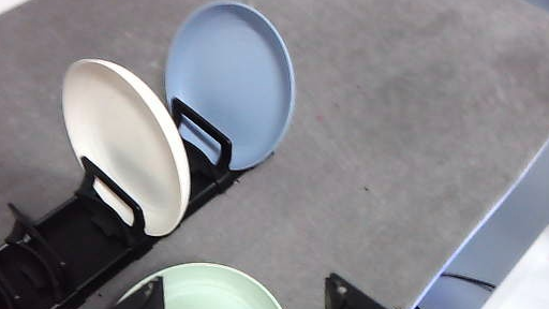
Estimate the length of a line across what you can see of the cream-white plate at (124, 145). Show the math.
Real size ≈ 19.5 cm
Edges: (79, 60), (175, 226)
Apparent size = √((175 - 79)² + (226 - 60)²) = 192 px
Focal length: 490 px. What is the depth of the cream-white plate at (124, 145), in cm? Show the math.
Depth = focal length × real size / apparent size = 490 × 19.5 / 192 = 49.8 cm
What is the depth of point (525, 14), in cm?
82.1
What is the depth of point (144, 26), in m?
0.80
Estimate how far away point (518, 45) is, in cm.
77.6
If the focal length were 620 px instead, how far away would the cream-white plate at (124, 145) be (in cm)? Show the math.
Depth = focal length × real size / apparent size = 620 × 19.5 / 192 = 63.0 cm
